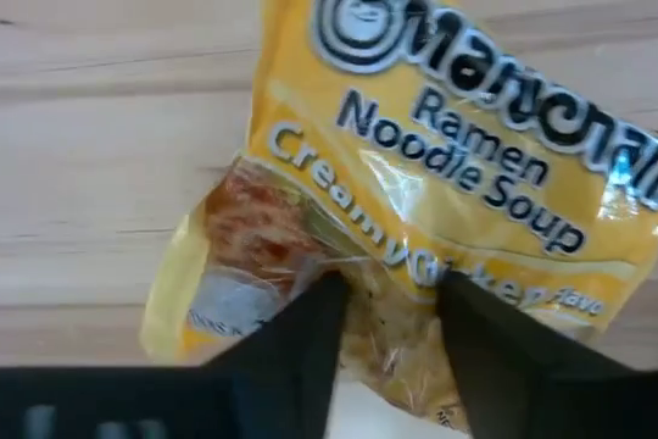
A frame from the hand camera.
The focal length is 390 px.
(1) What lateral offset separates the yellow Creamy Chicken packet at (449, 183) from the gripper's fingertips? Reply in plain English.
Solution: The left/right gap between the gripper fingers and the yellow Creamy Chicken packet at (449, 183) measures 0.4 inches to the right.
